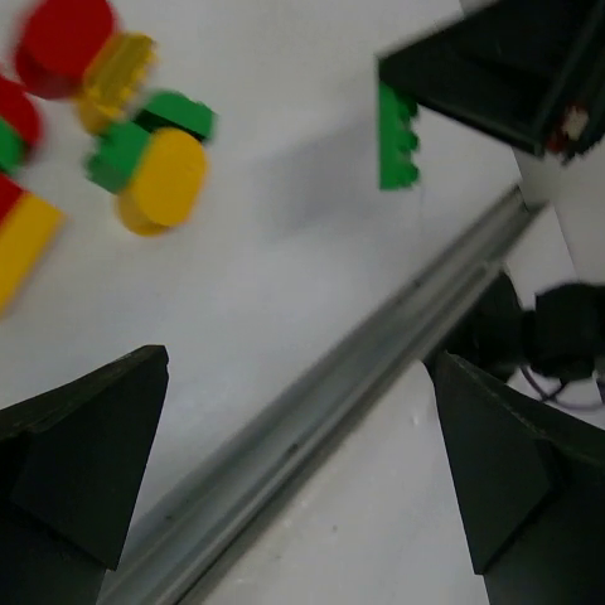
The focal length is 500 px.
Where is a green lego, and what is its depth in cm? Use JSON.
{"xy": [400, 173], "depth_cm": 24.6}
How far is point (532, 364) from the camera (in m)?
0.485
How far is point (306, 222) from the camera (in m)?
0.405
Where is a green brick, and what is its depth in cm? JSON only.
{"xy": [111, 167], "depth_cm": 27.5}
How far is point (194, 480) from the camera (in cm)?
31.9
